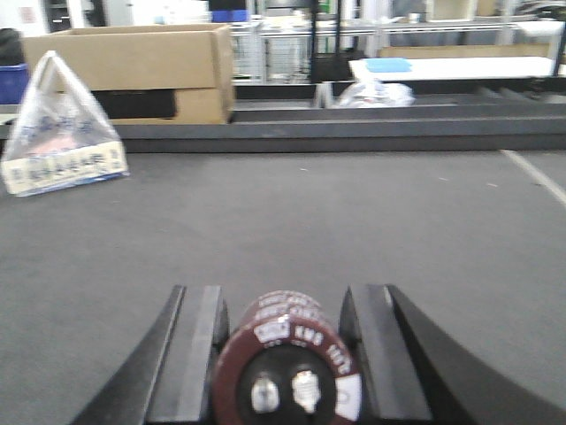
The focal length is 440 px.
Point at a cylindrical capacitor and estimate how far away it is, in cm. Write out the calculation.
Pixel: (286, 371)
Opposite edges: (219, 357), (352, 357)
Span in pixels = 352 - 219 = 133 px
Real span ≈ 2.7 cm
Depth = focal length × real span / span in pixels = 440 × 2.7 / 133 = 8.9 cm
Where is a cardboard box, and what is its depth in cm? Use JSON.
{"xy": [186, 59], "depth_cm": 98.7}
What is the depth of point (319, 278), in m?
0.619
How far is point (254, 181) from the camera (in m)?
0.912
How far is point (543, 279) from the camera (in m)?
0.600
